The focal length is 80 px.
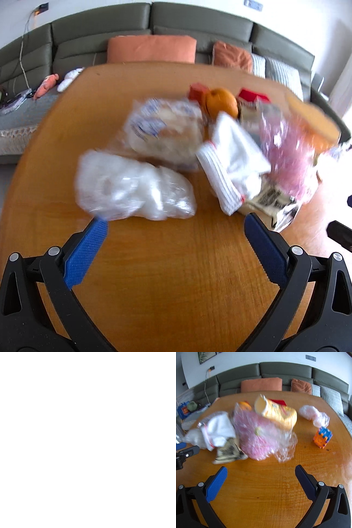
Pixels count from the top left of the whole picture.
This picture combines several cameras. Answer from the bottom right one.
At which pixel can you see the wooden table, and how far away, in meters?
(260, 487), 0.134 meters

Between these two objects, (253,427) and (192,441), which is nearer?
(253,427)

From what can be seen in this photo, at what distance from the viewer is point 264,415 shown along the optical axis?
12.1 cm

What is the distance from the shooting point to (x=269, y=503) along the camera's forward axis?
0.11 m

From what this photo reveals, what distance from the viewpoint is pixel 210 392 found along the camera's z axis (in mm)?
1122

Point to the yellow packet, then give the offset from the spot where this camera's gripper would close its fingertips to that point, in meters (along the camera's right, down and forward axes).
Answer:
(277, 413), offset (0.026, -0.087, 0.006)

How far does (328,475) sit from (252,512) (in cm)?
17.4

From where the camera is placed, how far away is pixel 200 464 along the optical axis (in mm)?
167

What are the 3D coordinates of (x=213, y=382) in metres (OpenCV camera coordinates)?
(-0.927, -1.092, 1.048)

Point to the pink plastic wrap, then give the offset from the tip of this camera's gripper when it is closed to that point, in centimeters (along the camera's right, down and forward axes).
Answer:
(259, 439), offset (-0.4, -4.3, 2.1)

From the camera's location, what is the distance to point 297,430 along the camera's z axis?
0.719 ft

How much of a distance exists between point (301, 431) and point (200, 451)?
12.07 inches

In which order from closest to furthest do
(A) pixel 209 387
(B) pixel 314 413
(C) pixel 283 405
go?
(B) pixel 314 413 < (C) pixel 283 405 < (A) pixel 209 387

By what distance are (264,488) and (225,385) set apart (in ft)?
4.96

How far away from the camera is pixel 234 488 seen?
0.13 meters

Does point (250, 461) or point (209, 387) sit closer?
point (250, 461)

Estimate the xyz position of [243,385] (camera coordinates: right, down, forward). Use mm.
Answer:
(-270, -750, 923)

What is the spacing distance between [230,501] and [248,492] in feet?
0.13

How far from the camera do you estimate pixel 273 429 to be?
151 millimetres

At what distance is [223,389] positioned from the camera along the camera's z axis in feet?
3.59

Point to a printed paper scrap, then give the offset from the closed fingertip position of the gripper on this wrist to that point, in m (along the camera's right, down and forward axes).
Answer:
(229, 453), offset (-0.065, -0.015, 0.025)
